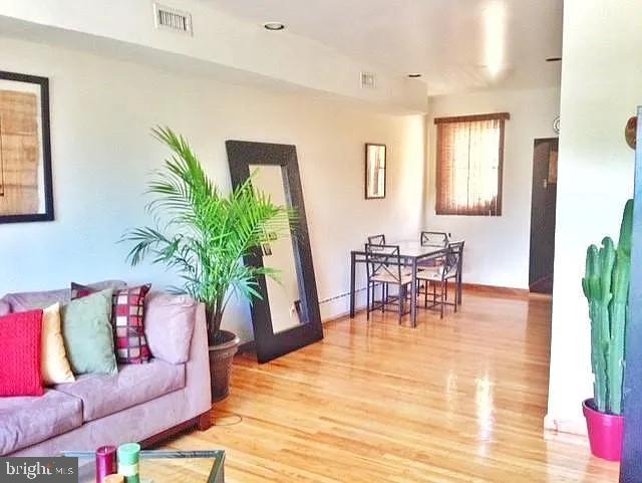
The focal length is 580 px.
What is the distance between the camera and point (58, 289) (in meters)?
3.36

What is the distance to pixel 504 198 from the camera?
7.13m

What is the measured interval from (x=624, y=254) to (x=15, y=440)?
2750mm

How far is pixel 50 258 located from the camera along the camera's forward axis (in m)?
3.37

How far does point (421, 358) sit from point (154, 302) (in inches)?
91.9

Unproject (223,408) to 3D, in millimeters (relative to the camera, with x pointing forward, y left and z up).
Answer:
(3629, 610, -1038)

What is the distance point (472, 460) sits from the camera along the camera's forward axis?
2943 mm

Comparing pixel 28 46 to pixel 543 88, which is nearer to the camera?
pixel 28 46

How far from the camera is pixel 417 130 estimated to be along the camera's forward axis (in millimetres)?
7371

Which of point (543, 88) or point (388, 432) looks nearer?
point (388, 432)

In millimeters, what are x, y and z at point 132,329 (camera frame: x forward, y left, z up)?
(3064, 990, -465)

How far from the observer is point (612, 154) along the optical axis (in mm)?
3051

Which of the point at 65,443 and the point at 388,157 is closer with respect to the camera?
the point at 65,443

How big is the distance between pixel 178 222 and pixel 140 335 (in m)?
1.20

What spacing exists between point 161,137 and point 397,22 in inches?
70.8

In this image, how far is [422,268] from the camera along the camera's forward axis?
6168mm

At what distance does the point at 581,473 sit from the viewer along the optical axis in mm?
2809

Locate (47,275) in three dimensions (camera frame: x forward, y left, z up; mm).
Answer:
(3352, 1573, -196)

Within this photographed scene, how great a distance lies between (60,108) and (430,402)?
2876mm

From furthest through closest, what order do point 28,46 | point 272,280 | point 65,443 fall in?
1. point 272,280
2. point 28,46
3. point 65,443

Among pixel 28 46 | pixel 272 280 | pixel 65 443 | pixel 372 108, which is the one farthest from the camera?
pixel 372 108

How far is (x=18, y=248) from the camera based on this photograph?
320cm

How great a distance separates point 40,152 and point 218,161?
1.45 meters
